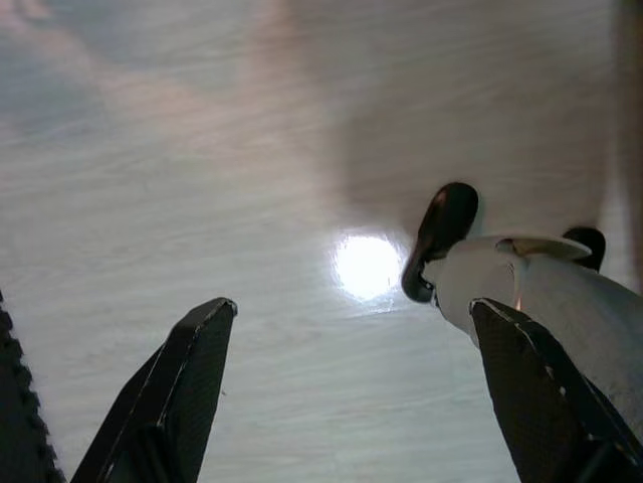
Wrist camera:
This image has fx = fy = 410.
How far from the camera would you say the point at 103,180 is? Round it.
65cm
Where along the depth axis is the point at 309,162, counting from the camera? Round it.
61cm
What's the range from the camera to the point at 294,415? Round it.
68cm
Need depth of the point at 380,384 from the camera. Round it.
64cm
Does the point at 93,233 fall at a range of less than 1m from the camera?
yes
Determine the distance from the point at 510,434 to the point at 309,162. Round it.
55cm
